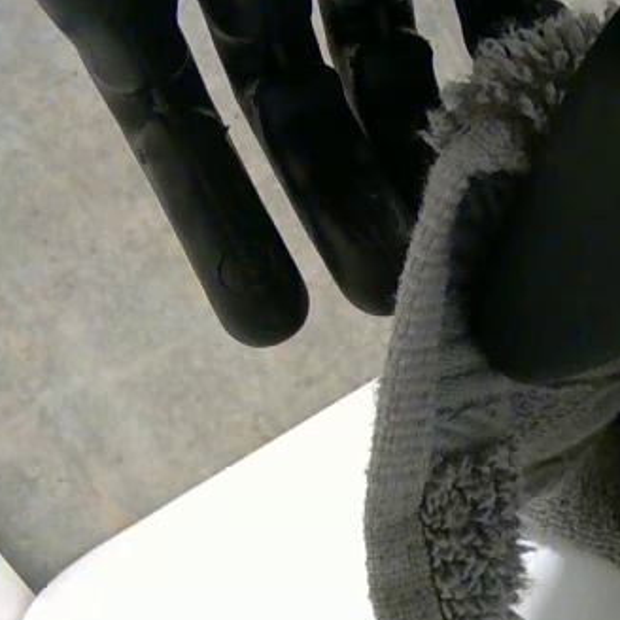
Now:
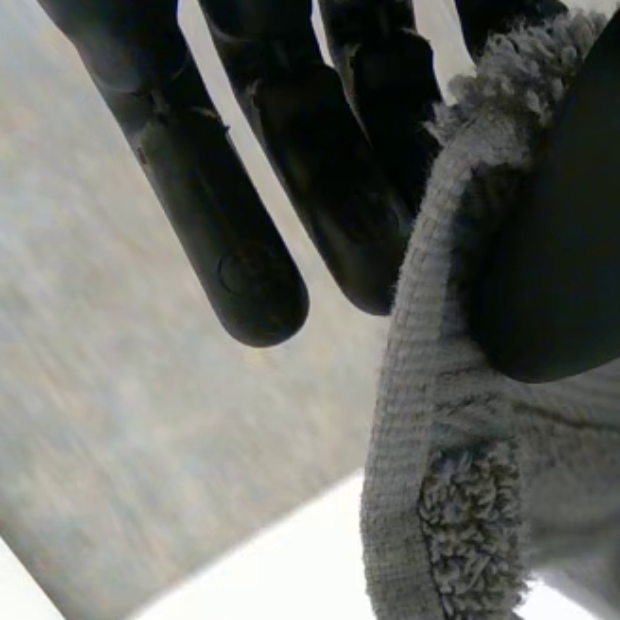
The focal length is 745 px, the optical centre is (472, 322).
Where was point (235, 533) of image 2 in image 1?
[183, 478]
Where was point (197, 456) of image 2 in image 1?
[143, 399]
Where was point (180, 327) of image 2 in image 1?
[125, 266]
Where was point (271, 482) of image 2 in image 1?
[220, 427]
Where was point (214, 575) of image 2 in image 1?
[161, 519]
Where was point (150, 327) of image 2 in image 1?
[93, 265]
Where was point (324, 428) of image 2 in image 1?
[275, 372]
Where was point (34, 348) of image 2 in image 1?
out of view
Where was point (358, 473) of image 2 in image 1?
[310, 418]
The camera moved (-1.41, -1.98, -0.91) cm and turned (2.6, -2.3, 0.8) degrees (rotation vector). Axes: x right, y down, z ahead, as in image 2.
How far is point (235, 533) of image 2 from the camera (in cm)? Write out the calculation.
Match in image 1: (183, 478)
Lens distortion: small
With the camera's turn undone = (183, 478) rotated by (-2.6, 2.3, -0.8) degrees = (216, 515)
Shift in x = 216 − 235 = -19 px
Pixels from centre = 216 − 472 = -256 px
Depth = (focal length × move right − pixels from centre × move ahead) / shift = (745 × (-1.41) − (-256) × (-0.91)) / (-19) = (-1050.45 − 232.96) / (-19) = -1283.41 / (-19) = 67.5 cm
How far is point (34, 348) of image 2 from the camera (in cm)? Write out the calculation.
Match in image 1: out of view, so can't triangulate
Estimated depth ≈ 61.2 cm
